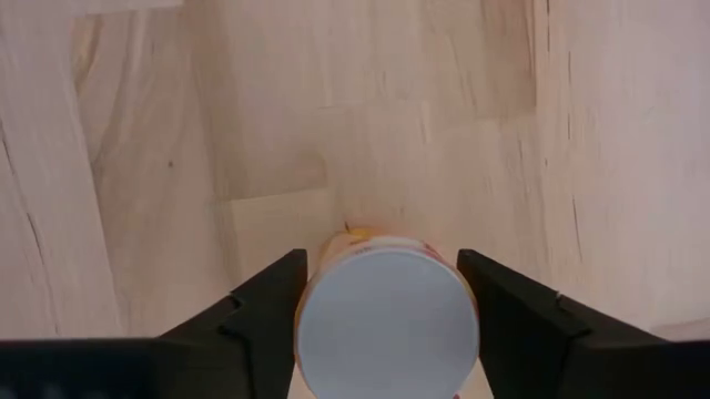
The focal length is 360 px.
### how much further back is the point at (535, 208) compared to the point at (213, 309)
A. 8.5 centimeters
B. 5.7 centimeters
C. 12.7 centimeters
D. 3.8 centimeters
A

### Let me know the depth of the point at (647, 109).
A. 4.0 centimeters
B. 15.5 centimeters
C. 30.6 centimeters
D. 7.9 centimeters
B

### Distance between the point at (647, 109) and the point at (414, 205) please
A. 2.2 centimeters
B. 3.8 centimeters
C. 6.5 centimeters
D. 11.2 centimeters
D

